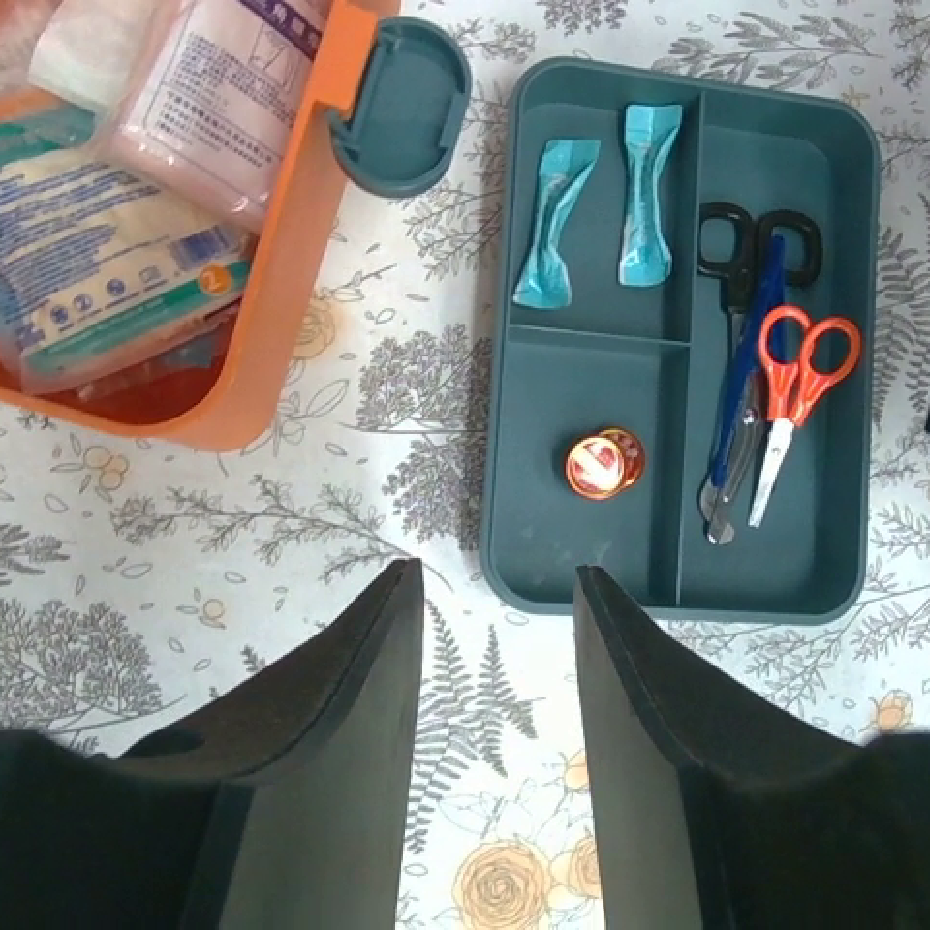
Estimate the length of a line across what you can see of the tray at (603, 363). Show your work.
Physical size ≈ 21.6 cm
Edges: (669, 616), (701, 82)
Apparent size = √((701 - 669)² + (616 - 82)²) = 535 px
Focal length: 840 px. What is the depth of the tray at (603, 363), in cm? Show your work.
Depth = focal length · physical size / apparent size = 840 · 21.6 / 535 = 33.9 cm
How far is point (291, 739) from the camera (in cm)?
7.2
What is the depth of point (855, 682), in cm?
36.2
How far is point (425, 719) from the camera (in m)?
0.330
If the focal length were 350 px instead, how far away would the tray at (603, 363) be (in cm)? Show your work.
Depth = focal length · physical size / apparent size = 350 · 21.6 / 535 = 14.1 cm
